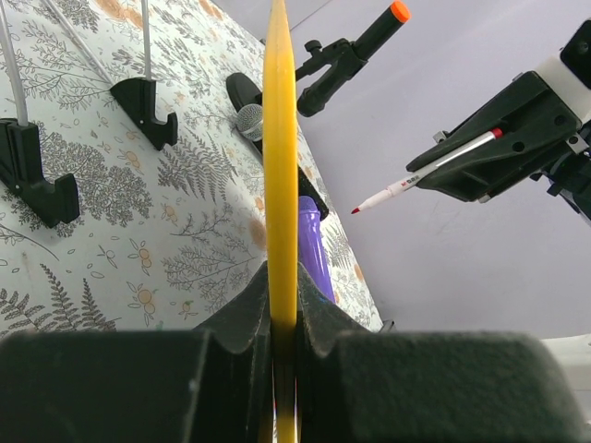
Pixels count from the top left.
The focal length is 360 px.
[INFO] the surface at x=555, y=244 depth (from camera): 0.684 metres.
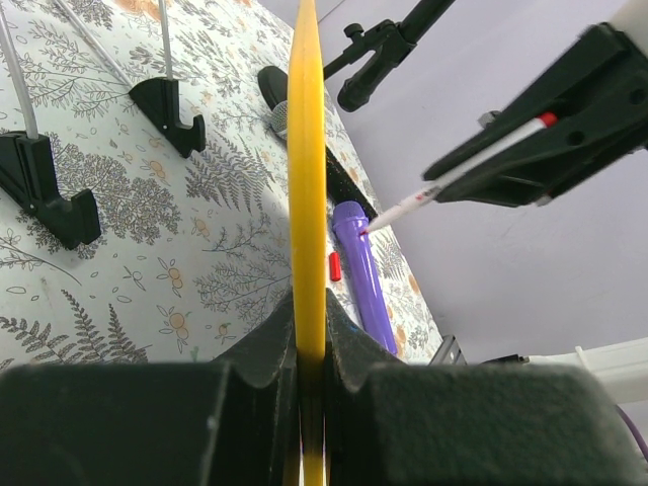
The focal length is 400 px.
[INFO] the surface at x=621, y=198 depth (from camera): 0.659 metres.
